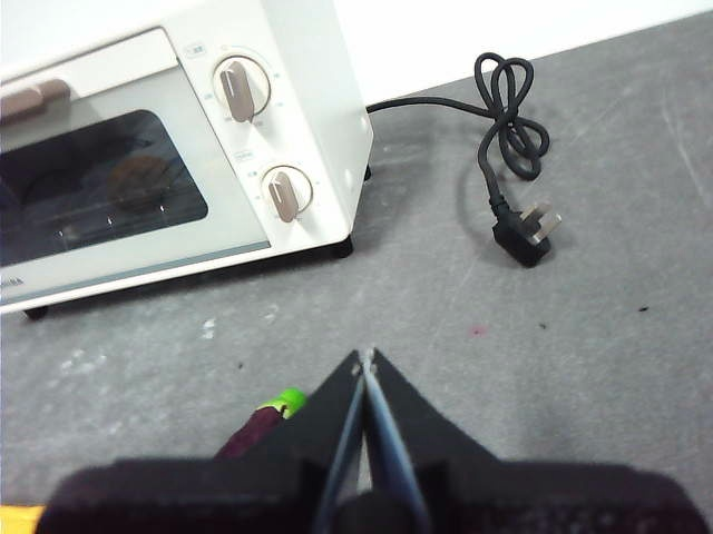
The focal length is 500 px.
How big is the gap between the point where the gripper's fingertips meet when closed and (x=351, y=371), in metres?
0.021

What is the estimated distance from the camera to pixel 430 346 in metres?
0.298

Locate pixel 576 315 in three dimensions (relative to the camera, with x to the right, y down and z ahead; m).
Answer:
(0.119, 0.028, 0.284)

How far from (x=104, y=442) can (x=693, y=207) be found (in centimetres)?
40.6

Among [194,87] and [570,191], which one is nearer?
[194,87]

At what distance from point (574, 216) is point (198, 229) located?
0.278 meters

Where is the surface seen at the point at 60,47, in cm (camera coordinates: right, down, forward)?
(-18.8, -13.5, 31.0)

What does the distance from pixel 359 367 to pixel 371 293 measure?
24.4 cm

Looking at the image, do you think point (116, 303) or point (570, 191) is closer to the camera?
point (570, 191)

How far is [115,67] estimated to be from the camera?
313mm

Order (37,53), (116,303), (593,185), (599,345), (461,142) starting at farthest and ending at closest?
(461,142), (116,303), (593,185), (37,53), (599,345)

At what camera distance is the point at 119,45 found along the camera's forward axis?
305 mm

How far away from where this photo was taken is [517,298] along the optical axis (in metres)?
0.310

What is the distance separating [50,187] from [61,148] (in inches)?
1.54

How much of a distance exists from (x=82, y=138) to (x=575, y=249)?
342 mm

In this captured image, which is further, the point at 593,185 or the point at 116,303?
the point at 116,303

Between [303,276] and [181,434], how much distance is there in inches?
5.93

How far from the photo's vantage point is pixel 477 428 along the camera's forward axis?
243 mm

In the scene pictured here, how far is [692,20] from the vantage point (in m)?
0.620

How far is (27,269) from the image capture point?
1.399 feet

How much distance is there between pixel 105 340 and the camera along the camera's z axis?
412mm

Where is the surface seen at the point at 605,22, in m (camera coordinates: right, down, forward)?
(0.306, -0.311, 0.644)

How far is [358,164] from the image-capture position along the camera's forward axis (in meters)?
0.440

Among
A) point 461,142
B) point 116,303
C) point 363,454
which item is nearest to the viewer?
point 363,454

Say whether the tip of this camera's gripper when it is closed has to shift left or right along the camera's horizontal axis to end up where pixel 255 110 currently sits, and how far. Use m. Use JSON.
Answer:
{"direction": "left", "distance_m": 0.070}

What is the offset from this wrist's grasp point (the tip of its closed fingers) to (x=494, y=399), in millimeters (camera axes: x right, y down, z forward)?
(65, 42, 120)

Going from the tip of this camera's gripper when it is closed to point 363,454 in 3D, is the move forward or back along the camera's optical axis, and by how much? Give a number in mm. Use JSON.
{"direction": "forward", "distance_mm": 107}
